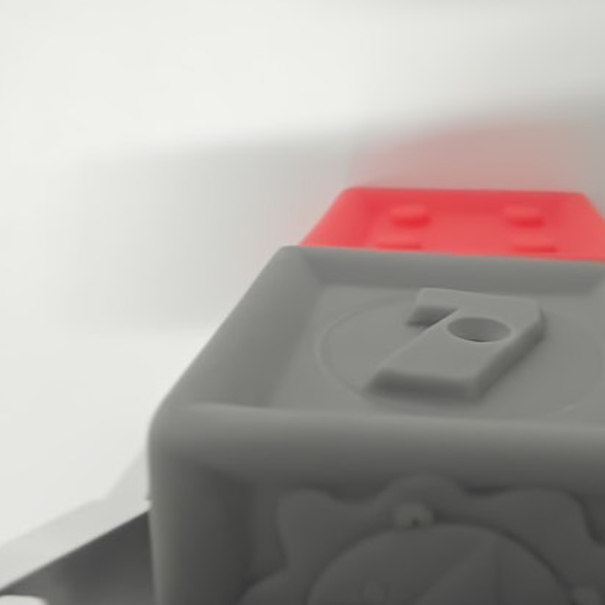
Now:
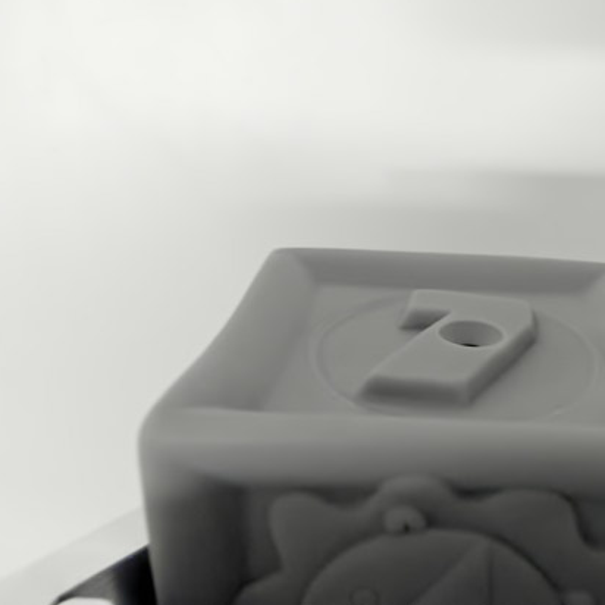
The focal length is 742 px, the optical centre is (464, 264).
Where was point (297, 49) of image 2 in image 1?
out of view
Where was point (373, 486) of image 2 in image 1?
moved
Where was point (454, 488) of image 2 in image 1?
moved
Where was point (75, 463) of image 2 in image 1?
out of view
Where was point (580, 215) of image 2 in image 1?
out of view
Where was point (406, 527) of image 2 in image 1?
moved
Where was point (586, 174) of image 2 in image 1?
out of view
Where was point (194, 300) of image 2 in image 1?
out of view
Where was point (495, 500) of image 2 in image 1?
moved
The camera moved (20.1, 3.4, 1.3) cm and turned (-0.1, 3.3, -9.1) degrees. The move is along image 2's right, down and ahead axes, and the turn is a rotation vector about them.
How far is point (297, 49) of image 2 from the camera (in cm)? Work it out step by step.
In image 1: out of view, so can't triangulate
Depth ≈ 15.5 cm
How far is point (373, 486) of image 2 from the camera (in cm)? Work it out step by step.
In image 1: it moved, so can't triangulate
Depth ≈ 6.9 cm
